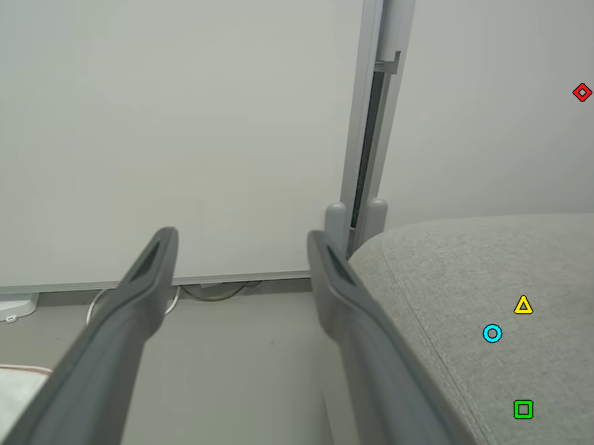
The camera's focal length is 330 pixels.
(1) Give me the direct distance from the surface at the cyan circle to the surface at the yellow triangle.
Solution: 3.9 cm
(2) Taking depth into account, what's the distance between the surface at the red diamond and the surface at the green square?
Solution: 65.2 cm
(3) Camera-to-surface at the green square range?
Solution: 20.0 cm
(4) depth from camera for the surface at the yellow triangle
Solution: 26.2 cm
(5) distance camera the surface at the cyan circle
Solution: 24.5 cm
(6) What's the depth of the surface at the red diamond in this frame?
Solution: 62.4 cm
